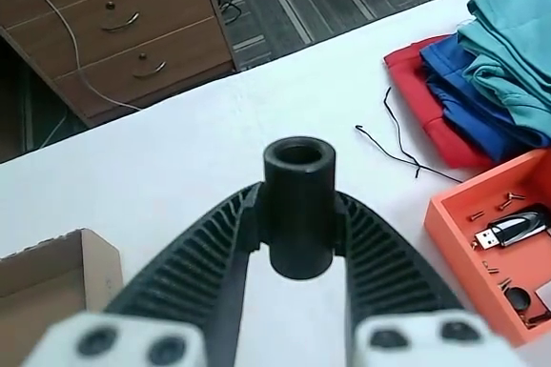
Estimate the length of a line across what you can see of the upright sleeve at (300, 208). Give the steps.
Actual span ~ 2.2 cm
Opposite edges: (262, 207), (336, 209)
Apparent span = sqrt((336 - 262)**2 + (209 - 207)**2) = 74 px
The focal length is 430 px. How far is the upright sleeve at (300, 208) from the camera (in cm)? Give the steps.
Distance = focal length * actual span / apparent span = 430 * 2.2 / 74 = 12.8 cm
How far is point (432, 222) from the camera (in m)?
0.311
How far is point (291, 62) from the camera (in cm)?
44.4
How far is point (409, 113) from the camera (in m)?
0.391
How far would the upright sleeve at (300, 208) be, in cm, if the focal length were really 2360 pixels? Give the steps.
Distance = focal length * actual span / apparent span = 2360 * 2.2 / 74 = 70.2 cm
